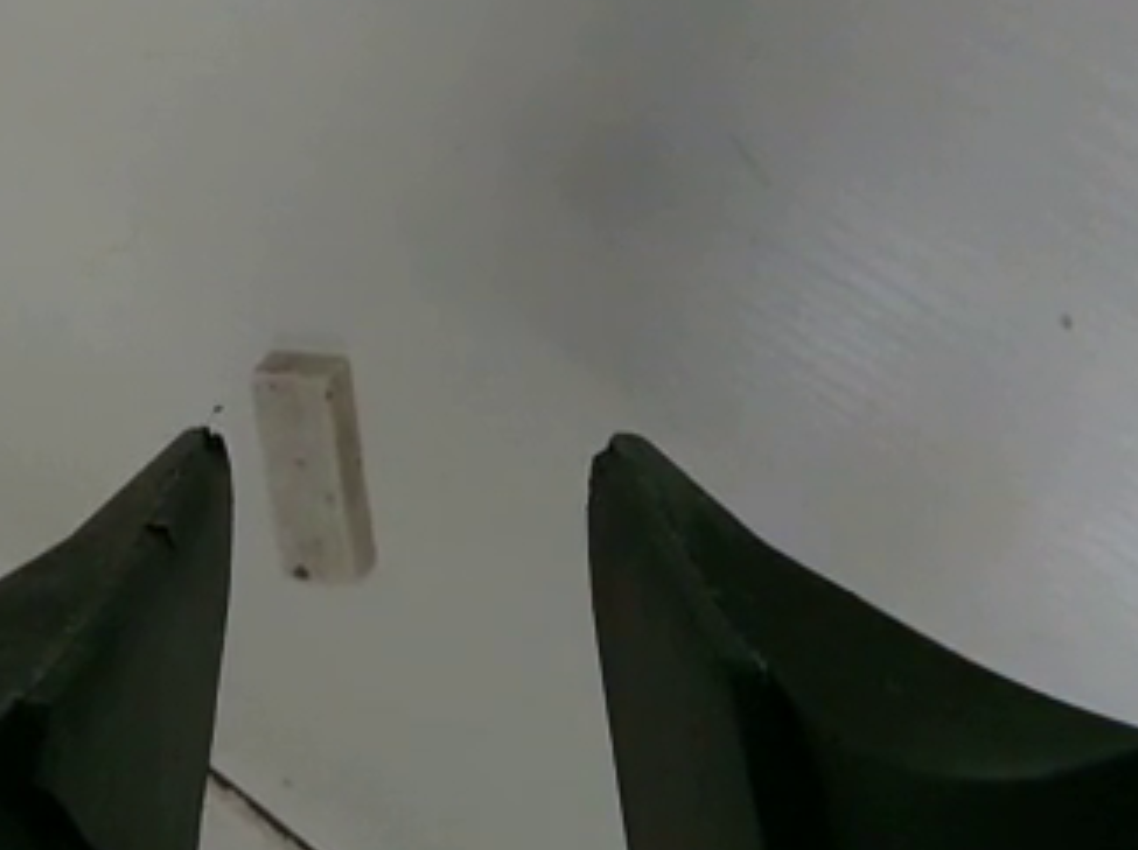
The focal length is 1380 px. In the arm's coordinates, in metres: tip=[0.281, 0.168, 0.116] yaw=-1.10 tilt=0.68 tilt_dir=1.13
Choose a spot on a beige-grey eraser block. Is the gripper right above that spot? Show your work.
Beige-grey eraser block: pixel (309, 463)
Where the gripper would land: (722, 174)
Error right in the picture ≈ -0.088 m
Error up in the picture ≈ -0.078 m
Picture right, in the arm's axes = (cos(yaw), sin(yaw)) = (cos(-1.10), sin(-1.10)) = (0.454, -0.891)
Picture up, in the arm's axes = (-sin(yaw), cos(yaw)) = (0.891, 0.454)
Move = error right · picture right + error up · picture up = -0.088 · (0.454, -0.891) + (-0.078) · (0.891, 0.454) = (-0.109, 0.043) m
New position = tip + move = (0.281, 0.168) + (-0.109, 0.043) = (0.172, 0.211) m
Length of the move = √((-0.109)² + 0.043²) = 0.117 m
Lined up (within 0.02 m)? 0.117 ≥ 0.02, so no
